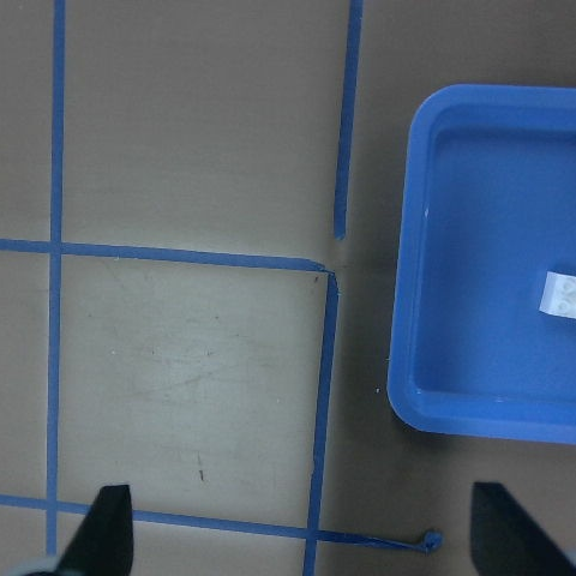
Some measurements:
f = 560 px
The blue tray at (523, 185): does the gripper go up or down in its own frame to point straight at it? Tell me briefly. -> The gripper should go up.
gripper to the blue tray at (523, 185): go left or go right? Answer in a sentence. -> From the hand's current position, the blue tray at (523, 185) is to the right.
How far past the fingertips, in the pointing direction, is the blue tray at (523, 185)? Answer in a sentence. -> Along the tool axis, the blue tray at (523, 185) sits beyond the tool tip by 29.5 centimetres.
